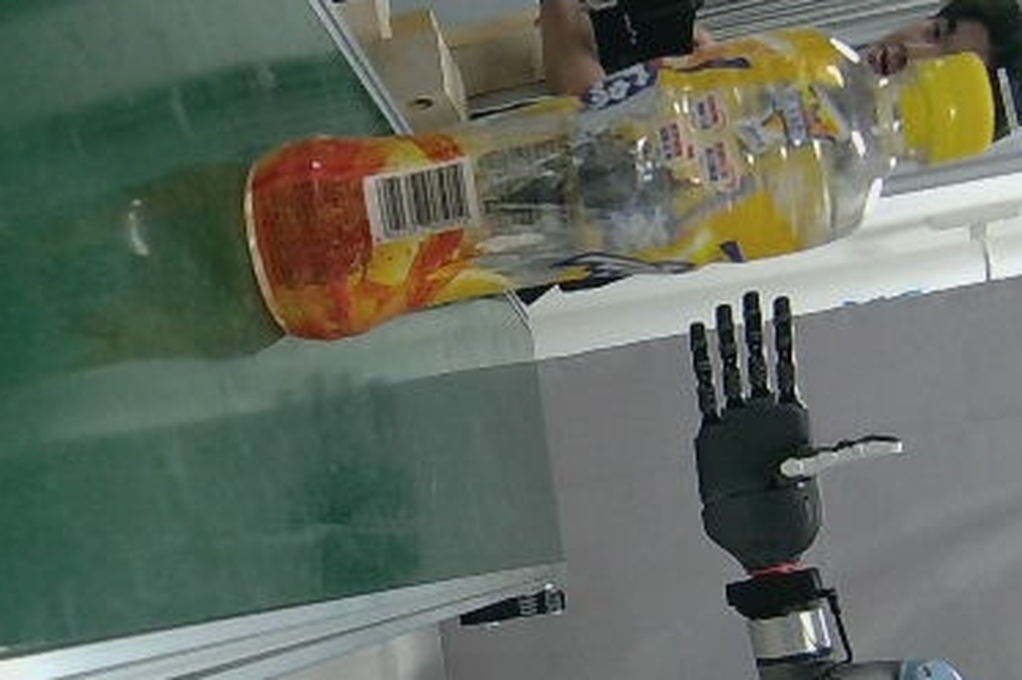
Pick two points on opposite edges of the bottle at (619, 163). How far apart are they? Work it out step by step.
Actual span ≈ 5.9 cm
Opposite edges: (603, 83), (640, 269)
Span in pixels = √((640 − 603)² + (269 − 83)²) = 190 px
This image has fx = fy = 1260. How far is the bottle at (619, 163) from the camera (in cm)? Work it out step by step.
Distance = focal length × actual span ÷ span in pixels = 1260 × 5.9 ÷ 190 = 39.1 cm
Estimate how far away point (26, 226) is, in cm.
24.2
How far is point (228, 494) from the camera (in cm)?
33.6
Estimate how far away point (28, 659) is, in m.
0.22
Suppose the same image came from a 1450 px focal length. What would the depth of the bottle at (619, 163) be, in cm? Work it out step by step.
Distance = focal length × actual span ÷ span in pixels = 1450 × 5.9 ÷ 190 = 45.0 cm
